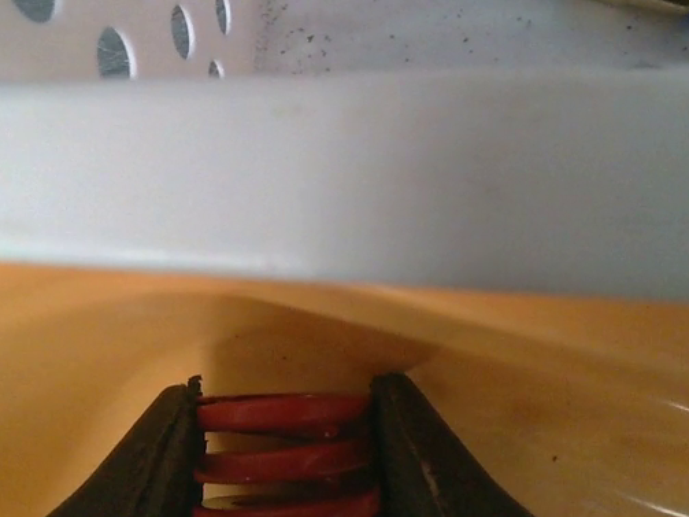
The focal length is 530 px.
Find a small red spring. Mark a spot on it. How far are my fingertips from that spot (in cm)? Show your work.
Where the fingertips would meet: at (275, 409), depth ≈ 9.6 cm
Small red spring: at (326, 516), depth ≈ 7.4 cm
Ahead = object depth − fingertip depth = 7.4 − 9.6 = -2.2 cm
Right of the fingertips ≈ 0.7 cm
Down from the fingertips ≈ 0.8 cm
Straight-line distance = √(ahead² + right² + down²) = √((-2.2)² + 0.7² + 0.8²) = 2.4 cm
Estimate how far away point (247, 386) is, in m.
0.093
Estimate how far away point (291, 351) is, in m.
0.091
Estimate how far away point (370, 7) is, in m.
0.116
